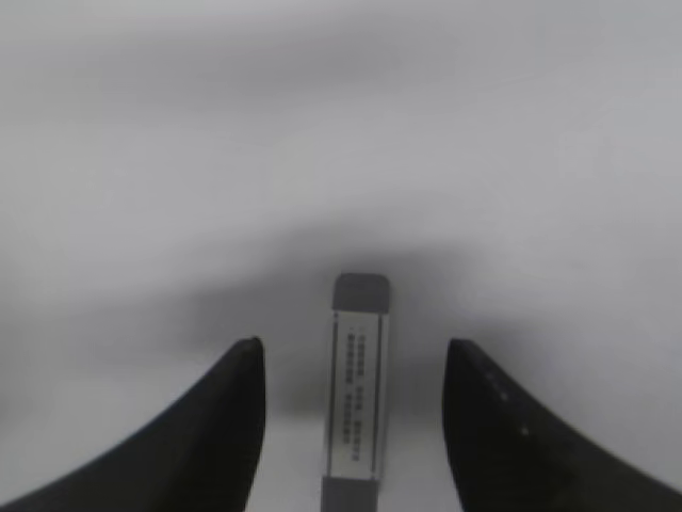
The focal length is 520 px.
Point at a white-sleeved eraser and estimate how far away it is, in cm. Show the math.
Location: (359, 399)
Edge pixels: (330, 391), (386, 394)
Apparent span = √((386 - 330)² + (394 - 391)²) = 56 px
Real span ≈ 1.5 cm
Depth = focal length · real span / apparent span = 520 · 1.5 / 56 = 13.9 cm
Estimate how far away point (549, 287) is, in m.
0.145
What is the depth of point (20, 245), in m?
0.150
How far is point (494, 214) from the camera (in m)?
0.144
